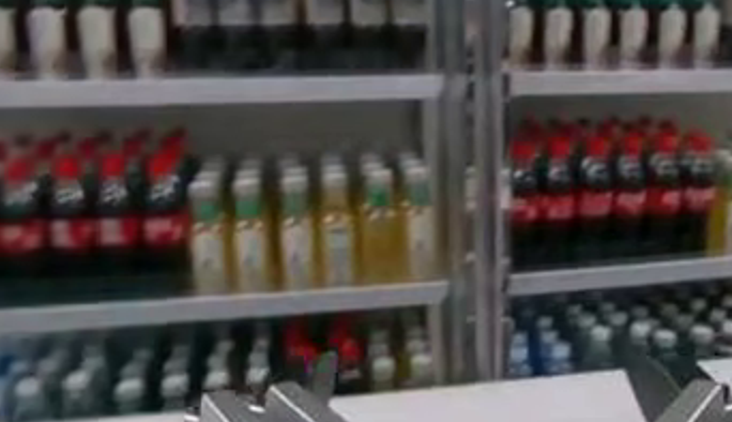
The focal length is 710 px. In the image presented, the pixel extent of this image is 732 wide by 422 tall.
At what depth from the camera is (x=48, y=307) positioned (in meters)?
1.202

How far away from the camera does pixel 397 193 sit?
1288mm

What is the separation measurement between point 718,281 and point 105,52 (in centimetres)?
133.8

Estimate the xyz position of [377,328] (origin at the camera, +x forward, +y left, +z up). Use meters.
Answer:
(1.429, -0.027, -0.235)

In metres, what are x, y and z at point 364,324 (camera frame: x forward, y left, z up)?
(1.451, -0.002, -0.230)

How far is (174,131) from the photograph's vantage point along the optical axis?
4.634 ft

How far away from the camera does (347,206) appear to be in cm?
126.6

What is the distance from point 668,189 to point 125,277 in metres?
0.982

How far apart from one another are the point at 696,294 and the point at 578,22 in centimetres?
69.4

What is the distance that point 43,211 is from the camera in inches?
47.25

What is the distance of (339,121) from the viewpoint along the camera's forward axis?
5.021 feet

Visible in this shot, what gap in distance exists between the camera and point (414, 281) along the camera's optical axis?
125.9 cm

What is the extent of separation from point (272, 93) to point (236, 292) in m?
0.344

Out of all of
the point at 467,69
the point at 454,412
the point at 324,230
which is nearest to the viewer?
the point at 454,412

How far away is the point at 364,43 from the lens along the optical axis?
4.001ft

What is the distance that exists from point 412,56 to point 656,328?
72.6cm

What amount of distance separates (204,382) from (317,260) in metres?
0.305

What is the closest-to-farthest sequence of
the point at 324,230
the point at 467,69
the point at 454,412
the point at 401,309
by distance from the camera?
the point at 454,412 → the point at 467,69 → the point at 324,230 → the point at 401,309

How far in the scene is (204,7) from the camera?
1.172 m

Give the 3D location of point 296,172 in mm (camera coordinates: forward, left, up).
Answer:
(1265, 119, 68)

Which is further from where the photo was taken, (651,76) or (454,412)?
(651,76)

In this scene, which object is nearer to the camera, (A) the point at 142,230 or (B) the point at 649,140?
(A) the point at 142,230

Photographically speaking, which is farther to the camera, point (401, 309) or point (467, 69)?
point (401, 309)
